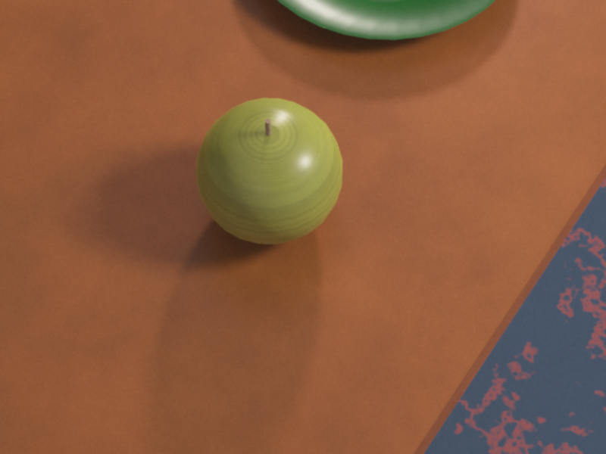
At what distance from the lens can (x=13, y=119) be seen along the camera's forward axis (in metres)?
0.764

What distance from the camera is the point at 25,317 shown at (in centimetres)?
70.7

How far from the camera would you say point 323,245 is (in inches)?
28.63

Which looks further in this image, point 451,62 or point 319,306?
point 451,62

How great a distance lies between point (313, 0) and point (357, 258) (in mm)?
151

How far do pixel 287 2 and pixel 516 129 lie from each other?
13.7 cm

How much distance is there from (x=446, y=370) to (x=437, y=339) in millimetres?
16

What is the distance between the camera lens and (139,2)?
80.3cm

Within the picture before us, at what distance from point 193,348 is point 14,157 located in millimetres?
142

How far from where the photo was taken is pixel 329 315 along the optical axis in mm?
708

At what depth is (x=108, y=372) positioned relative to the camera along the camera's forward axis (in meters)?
0.693

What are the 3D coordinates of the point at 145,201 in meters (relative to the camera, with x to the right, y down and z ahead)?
(-0.078, -0.013, 0.740)

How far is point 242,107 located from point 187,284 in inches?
3.51

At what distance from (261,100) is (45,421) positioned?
0.586 feet

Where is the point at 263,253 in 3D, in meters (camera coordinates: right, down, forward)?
(-0.019, 0.013, 0.725)

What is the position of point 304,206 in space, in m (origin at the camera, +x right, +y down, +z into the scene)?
(0.001, -0.009, 0.685)

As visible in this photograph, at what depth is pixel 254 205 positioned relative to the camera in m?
0.681

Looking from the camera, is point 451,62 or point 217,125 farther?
point 451,62

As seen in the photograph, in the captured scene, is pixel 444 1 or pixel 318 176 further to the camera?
pixel 444 1

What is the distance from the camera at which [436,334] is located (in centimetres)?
70.3

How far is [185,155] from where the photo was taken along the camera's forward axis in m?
0.753
